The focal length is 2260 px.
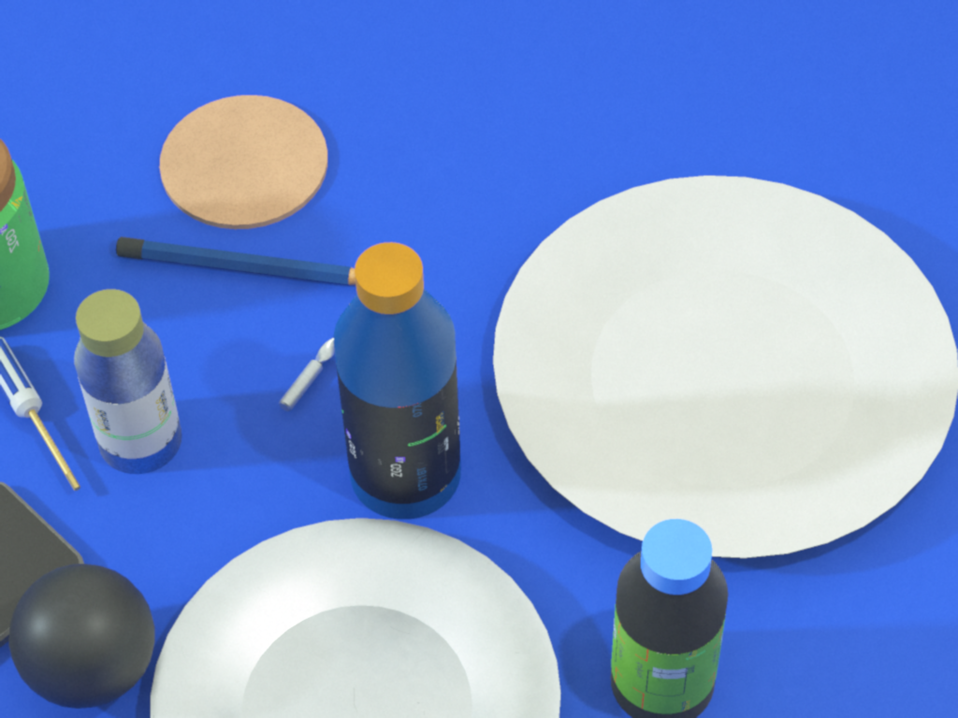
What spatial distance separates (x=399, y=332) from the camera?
1.008m

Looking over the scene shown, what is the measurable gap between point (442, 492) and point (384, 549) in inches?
1.65

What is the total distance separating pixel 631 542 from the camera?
110.9 cm

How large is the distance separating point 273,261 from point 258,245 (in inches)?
0.92

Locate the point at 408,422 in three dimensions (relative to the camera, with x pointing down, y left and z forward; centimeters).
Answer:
(2.9, 3.3, 104.7)

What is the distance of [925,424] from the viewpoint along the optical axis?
112.4 cm

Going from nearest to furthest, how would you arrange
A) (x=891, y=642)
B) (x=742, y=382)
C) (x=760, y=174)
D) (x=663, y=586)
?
1. (x=663, y=586)
2. (x=891, y=642)
3. (x=742, y=382)
4. (x=760, y=174)

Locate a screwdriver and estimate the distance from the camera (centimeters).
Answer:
(26, 401), 114.6 centimeters

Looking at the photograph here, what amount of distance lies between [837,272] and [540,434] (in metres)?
0.189

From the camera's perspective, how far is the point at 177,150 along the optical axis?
125.1cm

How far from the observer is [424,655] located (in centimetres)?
107.2

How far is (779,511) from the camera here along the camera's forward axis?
110.4 centimetres

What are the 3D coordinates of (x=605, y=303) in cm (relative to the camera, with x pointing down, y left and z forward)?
(-2.9, -6.6, 118.4)

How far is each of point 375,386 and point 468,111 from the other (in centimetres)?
29.1

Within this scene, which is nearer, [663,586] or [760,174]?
[663,586]

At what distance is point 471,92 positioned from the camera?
50.28 inches

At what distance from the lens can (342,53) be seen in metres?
1.295

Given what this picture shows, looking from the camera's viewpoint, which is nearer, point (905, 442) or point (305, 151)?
point (905, 442)
